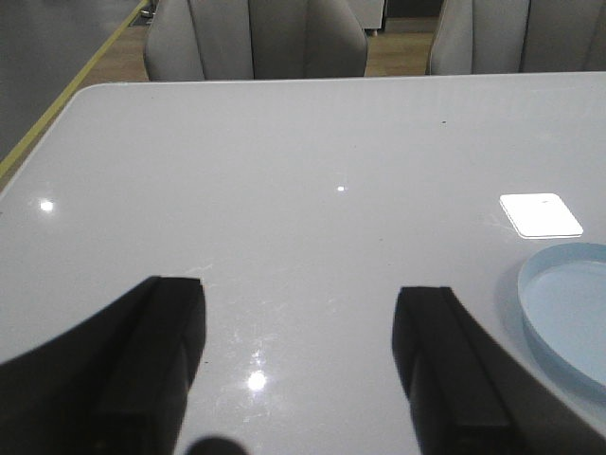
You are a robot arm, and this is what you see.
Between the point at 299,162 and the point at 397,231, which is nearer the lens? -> The point at 397,231.
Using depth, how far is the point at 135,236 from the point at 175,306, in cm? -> Approx. 46.9 cm.
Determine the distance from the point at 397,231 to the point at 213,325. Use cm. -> Approx. 23.2 cm.
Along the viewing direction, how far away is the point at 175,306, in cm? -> Approx. 9.9 cm.
